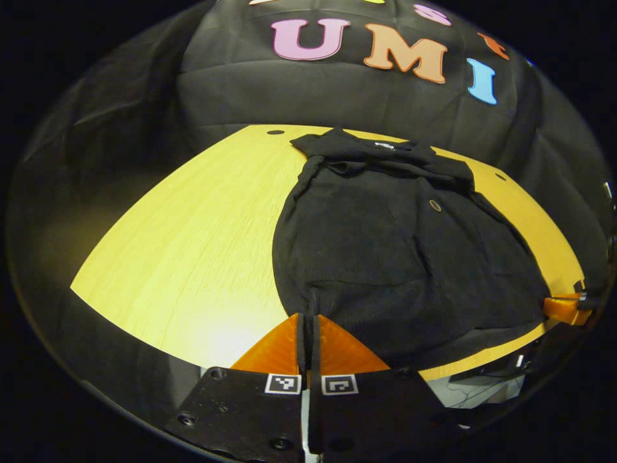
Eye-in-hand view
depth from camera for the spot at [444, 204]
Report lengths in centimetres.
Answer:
That's 24.7 cm.
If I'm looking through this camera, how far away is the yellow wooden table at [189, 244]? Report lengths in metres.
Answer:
About 0.187 m.
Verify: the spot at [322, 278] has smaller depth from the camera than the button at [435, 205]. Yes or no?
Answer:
yes
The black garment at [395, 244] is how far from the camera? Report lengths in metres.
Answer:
Close to 0.193 m.
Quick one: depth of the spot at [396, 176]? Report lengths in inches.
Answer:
The spot at [396, 176] sits about 12.2 in away.
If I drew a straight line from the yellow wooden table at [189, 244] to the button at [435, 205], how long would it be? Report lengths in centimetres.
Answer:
Just about 30.9 cm.
